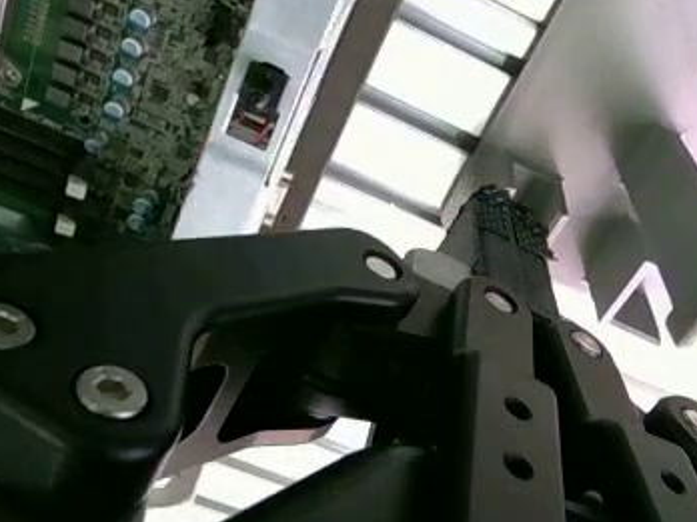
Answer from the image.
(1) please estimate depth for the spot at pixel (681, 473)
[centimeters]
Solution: Somewhere near 9.3 cm.
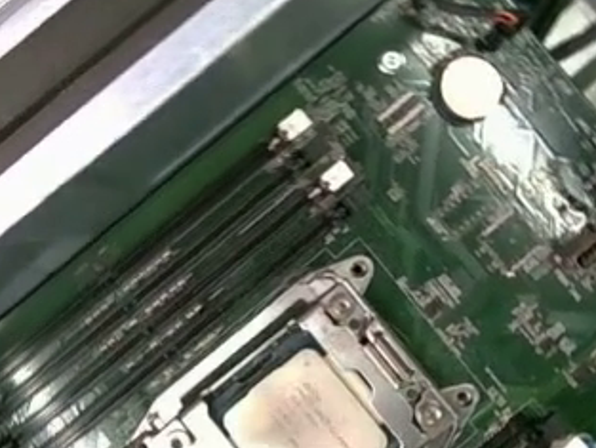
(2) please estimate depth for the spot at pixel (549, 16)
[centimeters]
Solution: Somewhere near 26.7 cm.
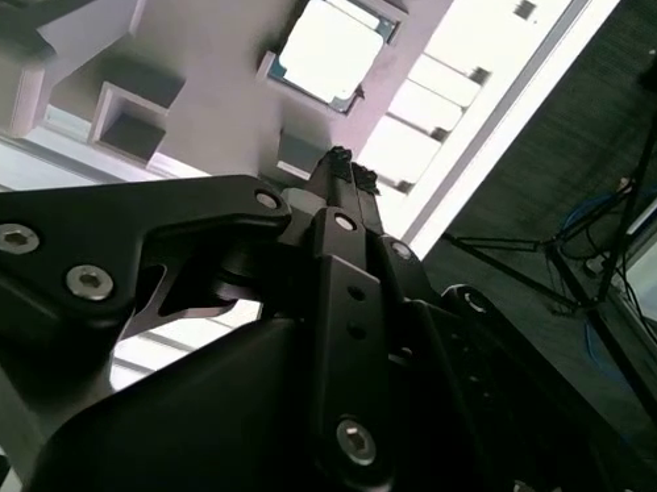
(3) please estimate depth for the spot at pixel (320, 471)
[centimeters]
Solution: Somewhere near 6.0 cm.
